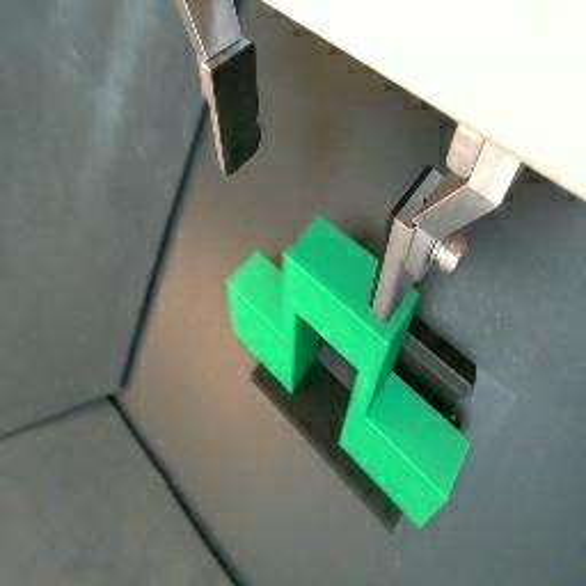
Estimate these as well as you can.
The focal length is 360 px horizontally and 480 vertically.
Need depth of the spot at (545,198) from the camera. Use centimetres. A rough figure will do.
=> 20 centimetres, roughly.
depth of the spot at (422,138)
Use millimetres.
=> It's 233 millimetres away.
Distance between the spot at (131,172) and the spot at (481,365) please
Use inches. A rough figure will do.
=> Close to 12 inches.
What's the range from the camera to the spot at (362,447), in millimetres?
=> 214 millimetres or so.
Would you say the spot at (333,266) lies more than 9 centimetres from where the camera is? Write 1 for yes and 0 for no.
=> 1
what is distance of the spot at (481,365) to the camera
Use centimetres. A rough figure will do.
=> The spot at (481,365) sits about 22 centimetres away.
